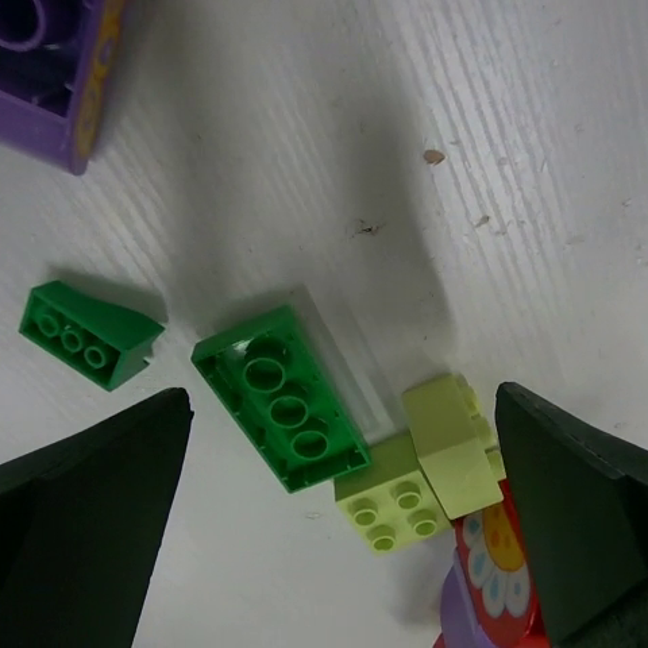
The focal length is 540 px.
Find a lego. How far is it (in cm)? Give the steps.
Location: (101, 338)
Opposite edges: (71, 366), (101, 301)
Size in pixels = √((101 − 71)² + (366 − 301)²) = 72 px
Real size ≈ 2.0 cm
Depth = focal length × real size / size in pixels = 540 × 2.0 / 72 = 15.0 cm
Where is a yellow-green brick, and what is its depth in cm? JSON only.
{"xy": [389, 502], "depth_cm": 18.4}
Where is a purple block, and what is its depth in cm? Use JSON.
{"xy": [16, 68], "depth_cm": 10.9}
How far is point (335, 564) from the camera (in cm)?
23.0
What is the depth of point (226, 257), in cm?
15.2
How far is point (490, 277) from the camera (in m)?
0.164
